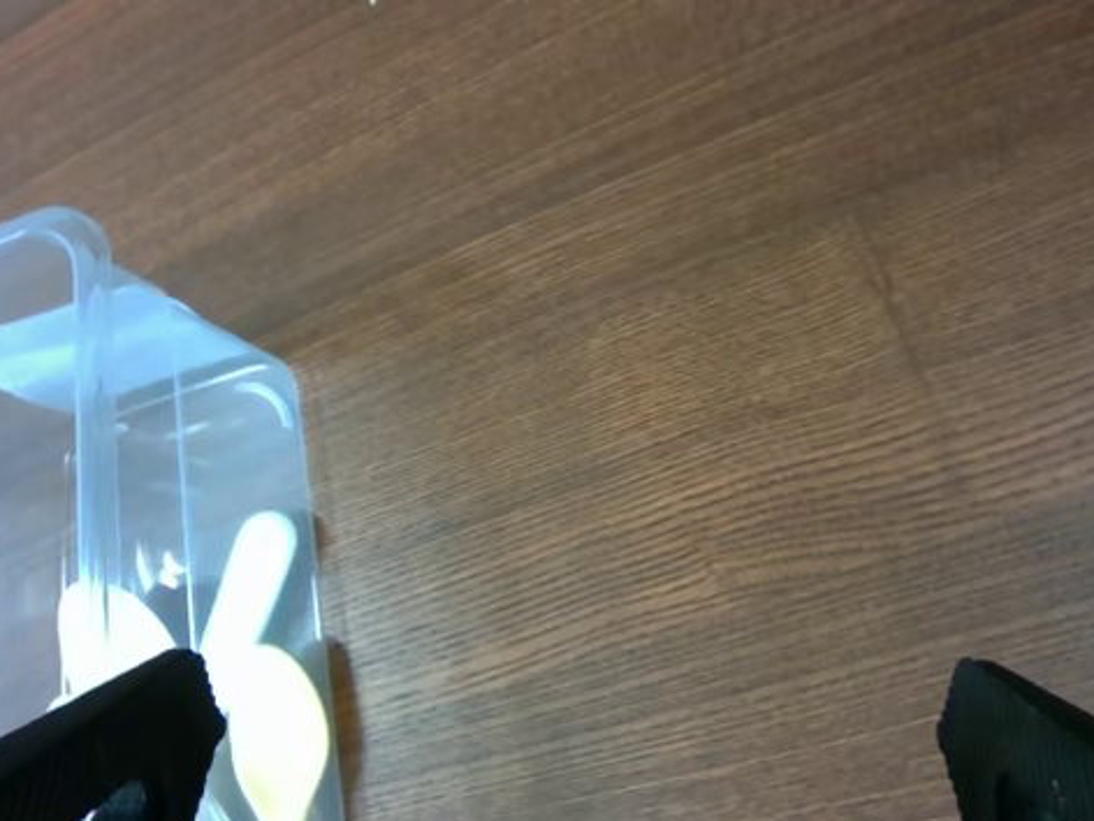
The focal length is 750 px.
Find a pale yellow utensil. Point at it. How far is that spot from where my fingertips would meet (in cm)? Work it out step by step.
Where the fingertips would meet: pixel (575, 691), depth ≈ 9.5 cm
Pale yellow utensil: pixel (276, 717), depth ≈ 24.2 cm
Forward = object depth − fingertip depth = 24.2 − 9.5 = 14.7 cm
Right of the fingertips ≈ -9.7 cm
Down from the fingertips ≈ 6.3 cm
Total distance = √(forward² + right² + down²) = √(14.7² + (-9.7)² + 6.3²) = 18.7 cm
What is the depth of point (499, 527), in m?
0.246
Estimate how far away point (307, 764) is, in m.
0.237
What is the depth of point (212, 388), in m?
0.292
